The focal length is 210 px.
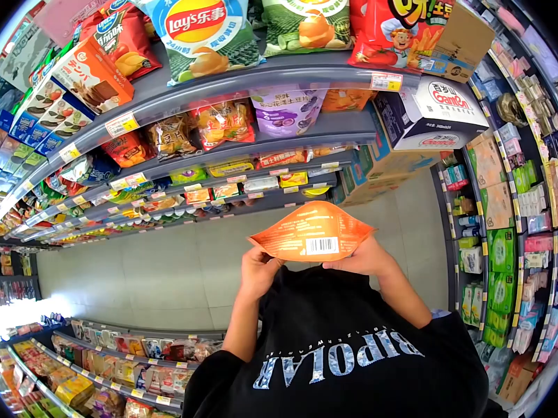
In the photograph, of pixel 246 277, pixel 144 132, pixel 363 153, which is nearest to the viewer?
pixel 246 277

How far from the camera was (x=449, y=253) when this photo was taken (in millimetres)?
1368

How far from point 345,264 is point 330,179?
0.77 m

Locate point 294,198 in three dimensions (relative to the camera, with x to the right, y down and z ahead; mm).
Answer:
(97, -66, 1339)

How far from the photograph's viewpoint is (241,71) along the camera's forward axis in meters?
0.30

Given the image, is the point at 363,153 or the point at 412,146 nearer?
the point at 412,146

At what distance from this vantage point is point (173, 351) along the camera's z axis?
3.640 ft

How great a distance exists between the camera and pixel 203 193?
1002mm

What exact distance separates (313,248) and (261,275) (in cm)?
18.2

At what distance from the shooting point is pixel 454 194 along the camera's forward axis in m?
1.34

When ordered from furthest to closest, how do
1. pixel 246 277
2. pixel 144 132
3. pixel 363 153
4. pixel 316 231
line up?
pixel 363 153, pixel 144 132, pixel 246 277, pixel 316 231

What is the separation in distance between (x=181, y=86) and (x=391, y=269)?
0.49m

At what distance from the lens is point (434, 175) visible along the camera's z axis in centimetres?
145.2

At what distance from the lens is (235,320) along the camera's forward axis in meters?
0.39

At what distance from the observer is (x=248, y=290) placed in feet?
1.30

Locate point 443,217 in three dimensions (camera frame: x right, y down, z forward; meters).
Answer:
(1.398, 0.057, 1.415)

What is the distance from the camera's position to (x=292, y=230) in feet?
0.91

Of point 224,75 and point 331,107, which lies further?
point 331,107

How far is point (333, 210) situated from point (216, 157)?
1.794ft

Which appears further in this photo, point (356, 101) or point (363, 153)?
point (363, 153)

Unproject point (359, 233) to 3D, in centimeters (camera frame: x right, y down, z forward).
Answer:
(11.3, 3.3, 28.2)

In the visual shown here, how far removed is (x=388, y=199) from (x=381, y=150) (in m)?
0.84

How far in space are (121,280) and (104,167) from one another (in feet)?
4.83
